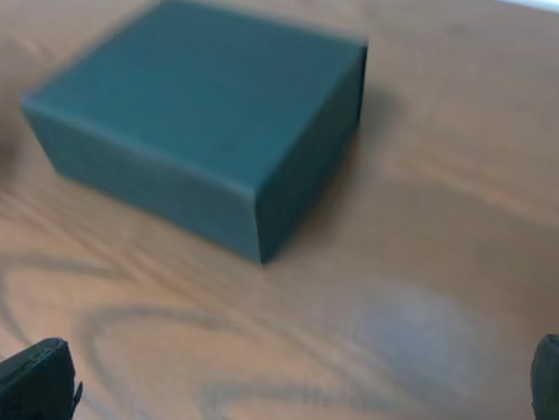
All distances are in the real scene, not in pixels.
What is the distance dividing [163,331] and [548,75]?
43.6 cm

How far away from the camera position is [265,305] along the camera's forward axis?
1.057 ft

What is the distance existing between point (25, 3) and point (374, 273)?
0.57m

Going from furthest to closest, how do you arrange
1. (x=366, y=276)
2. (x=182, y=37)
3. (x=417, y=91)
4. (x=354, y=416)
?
(x=417, y=91), (x=182, y=37), (x=366, y=276), (x=354, y=416)

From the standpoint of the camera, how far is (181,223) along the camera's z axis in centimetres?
35.1

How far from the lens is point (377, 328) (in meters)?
0.31

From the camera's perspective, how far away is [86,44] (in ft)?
1.76

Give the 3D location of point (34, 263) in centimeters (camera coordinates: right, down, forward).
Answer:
(-18.0, 3.9, 35.3)

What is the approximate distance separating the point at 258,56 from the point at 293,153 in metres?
0.10

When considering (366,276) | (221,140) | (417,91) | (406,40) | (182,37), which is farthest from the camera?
(406,40)

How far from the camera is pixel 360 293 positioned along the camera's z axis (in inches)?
12.75

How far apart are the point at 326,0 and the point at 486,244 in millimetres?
379

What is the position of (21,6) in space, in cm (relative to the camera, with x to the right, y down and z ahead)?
(-32.7, -25.8, 60.0)

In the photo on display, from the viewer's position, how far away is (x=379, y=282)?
1.076 ft

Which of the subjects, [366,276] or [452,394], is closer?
[452,394]

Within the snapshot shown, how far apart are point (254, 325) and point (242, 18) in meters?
0.25

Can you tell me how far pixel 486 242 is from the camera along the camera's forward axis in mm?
344

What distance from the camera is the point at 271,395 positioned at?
0.933ft

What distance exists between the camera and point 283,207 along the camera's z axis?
0.32 meters

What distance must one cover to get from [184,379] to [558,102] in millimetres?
411

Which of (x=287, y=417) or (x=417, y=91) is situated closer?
(x=287, y=417)

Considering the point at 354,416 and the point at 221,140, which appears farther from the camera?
the point at 221,140

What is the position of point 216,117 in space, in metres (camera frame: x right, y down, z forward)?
(-0.042, -0.062, 0.317)
